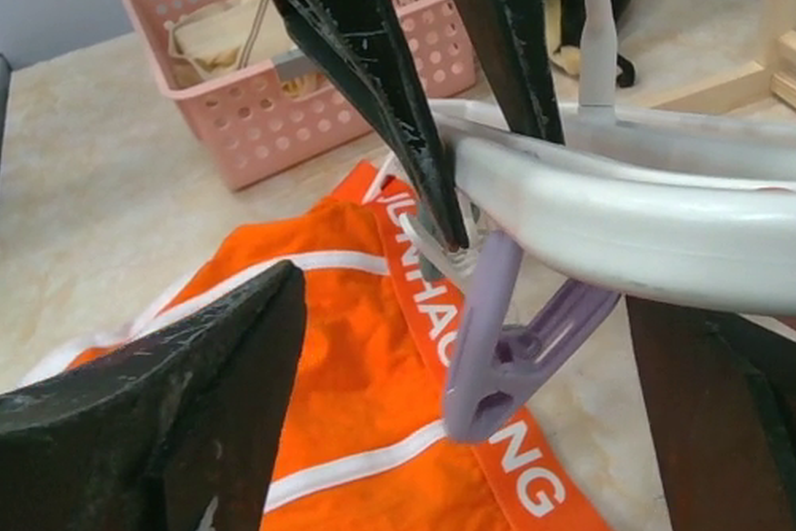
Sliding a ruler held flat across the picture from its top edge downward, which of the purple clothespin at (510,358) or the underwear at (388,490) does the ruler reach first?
The purple clothespin.
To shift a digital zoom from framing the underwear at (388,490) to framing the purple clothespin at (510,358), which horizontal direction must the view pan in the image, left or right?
Right.
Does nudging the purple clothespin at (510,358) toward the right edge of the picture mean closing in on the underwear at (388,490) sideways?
No.
